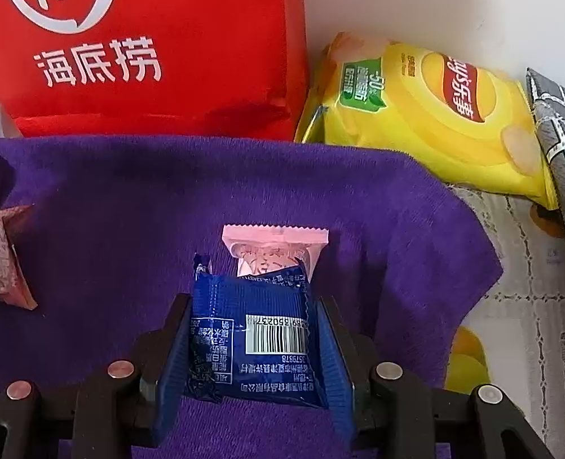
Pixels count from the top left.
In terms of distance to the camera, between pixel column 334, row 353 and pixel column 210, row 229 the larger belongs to pixel column 210, row 229.
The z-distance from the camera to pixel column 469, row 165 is 18.8 centimeters.
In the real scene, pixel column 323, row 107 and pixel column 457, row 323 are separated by 13.7 centimeters, point to point.
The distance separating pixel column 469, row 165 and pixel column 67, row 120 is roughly 26.6 centimeters.
